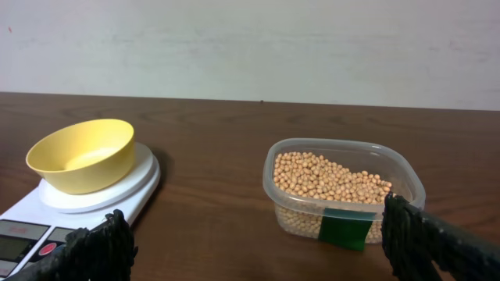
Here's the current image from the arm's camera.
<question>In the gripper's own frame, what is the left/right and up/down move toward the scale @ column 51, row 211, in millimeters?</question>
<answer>234 mm left, 131 mm down.</answer>
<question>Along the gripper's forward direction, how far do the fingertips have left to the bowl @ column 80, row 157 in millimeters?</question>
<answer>235 mm.</answer>
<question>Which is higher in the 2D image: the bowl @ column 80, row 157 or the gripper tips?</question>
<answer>The bowl @ column 80, row 157.</answer>
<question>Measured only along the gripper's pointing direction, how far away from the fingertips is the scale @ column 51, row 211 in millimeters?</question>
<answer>161 mm.</answer>
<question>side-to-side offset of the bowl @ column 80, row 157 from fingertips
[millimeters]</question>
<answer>234 mm left.</answer>
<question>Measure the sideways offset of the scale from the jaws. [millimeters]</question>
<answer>234 mm left.</answer>
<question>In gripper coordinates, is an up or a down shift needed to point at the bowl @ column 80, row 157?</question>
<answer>Down.</answer>
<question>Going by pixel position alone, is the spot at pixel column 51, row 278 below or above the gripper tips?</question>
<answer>Below.</answer>
